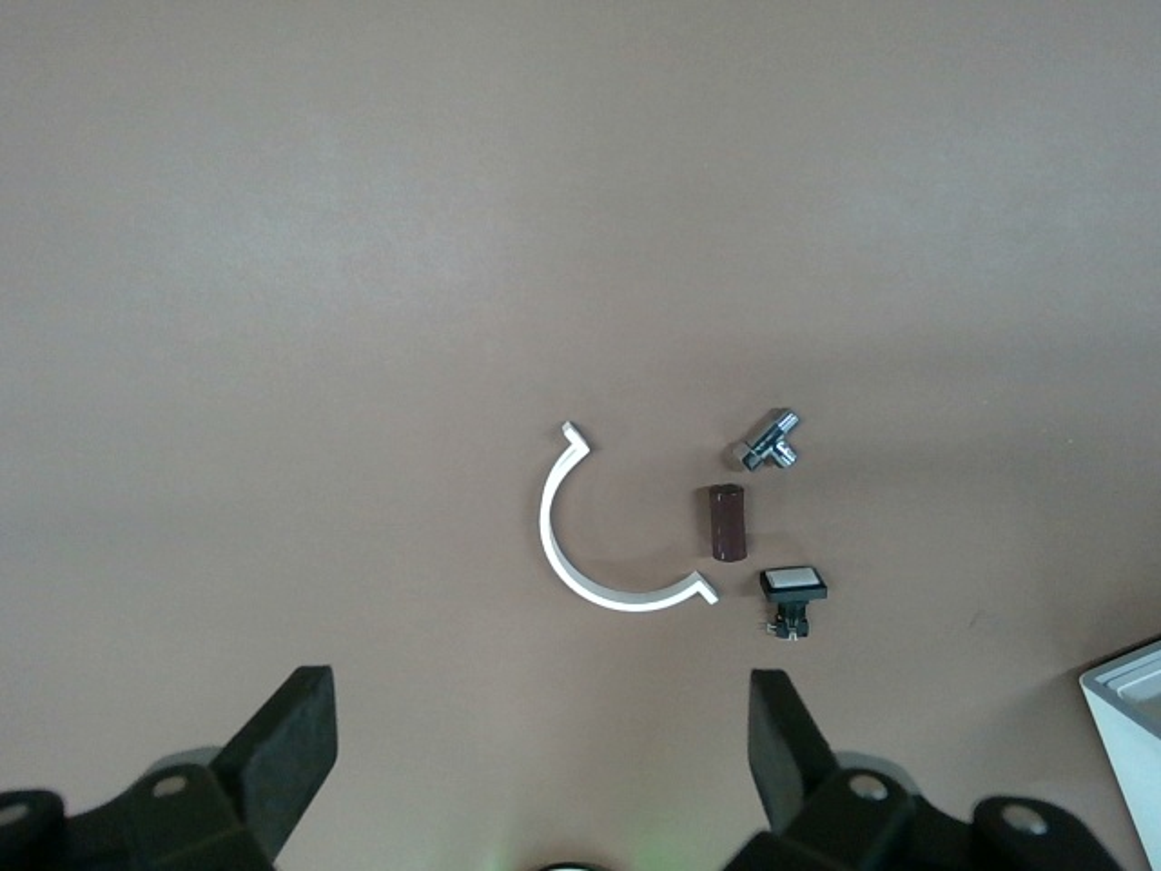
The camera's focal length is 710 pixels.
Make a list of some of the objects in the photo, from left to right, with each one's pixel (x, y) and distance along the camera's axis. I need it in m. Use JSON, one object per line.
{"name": "white curved plastic part", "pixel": [695, 583], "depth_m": 0.610}
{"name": "dark brown cylinder", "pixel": [726, 501], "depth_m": 0.591}
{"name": "metal T-shaped connector", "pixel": [768, 443], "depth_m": 0.585}

